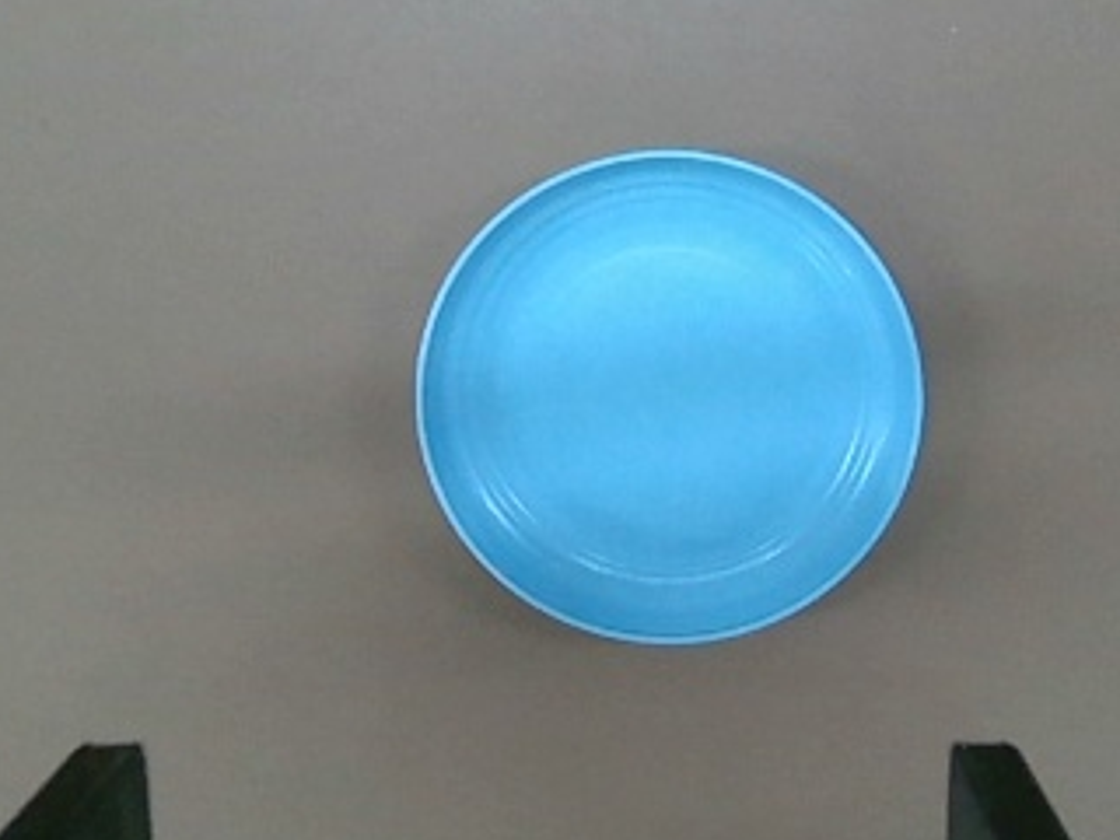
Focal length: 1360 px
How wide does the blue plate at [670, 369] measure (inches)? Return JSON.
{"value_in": 7.8}
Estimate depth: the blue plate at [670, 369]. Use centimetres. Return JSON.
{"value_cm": 54.7}
